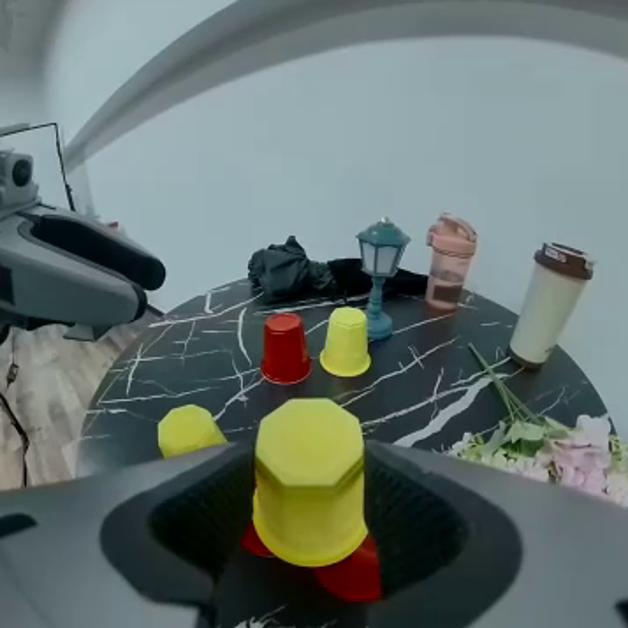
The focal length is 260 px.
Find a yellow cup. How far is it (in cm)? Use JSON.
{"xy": [347, 335], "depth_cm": 34.1}
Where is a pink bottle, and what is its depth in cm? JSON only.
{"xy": [452, 236], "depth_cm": 45.5}
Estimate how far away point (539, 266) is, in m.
0.306
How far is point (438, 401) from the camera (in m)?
0.314
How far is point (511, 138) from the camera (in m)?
0.425
